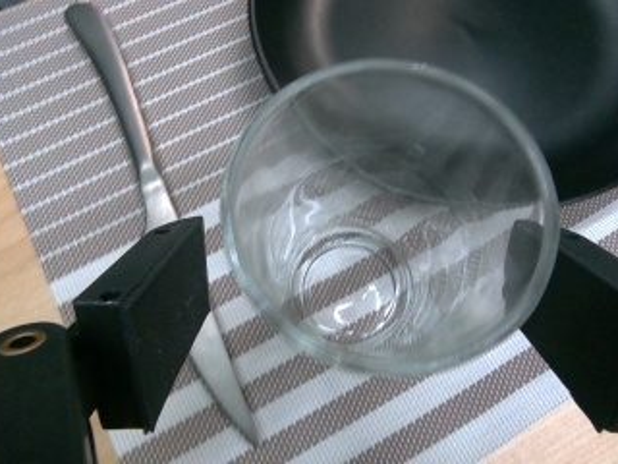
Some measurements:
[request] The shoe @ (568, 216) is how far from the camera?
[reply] I don't see the shoe anywhere in the frame.
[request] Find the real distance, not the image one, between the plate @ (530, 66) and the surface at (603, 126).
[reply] That's roughly 4.6 centimetres.
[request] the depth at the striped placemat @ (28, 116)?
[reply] Estimated at 21.0 centimetres.
